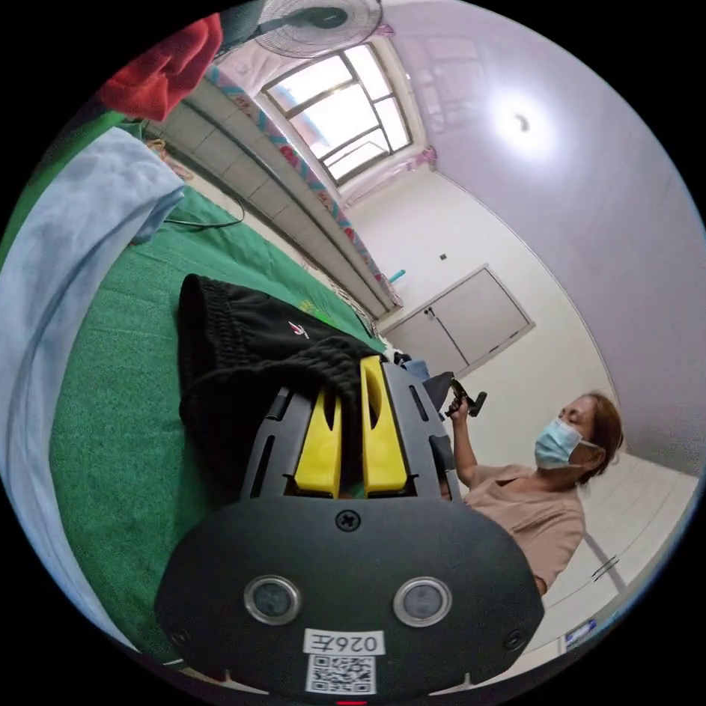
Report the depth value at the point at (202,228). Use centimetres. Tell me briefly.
From the viewpoint of this photo, the point at (202,228) is 35.8 centimetres away.

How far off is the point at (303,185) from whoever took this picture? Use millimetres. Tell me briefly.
The z-distance from the camera to the point at (303,185) is 1124 millimetres.

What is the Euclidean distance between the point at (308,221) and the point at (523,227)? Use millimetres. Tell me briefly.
From the point at (308,221) to the point at (523,227) it is 3329 millimetres.

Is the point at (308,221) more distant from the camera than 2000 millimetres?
No.

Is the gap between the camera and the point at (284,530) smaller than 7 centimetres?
Yes.

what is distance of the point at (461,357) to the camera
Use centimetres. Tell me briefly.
Looking through the camera, the point at (461,357) is about 269.9 centimetres away.

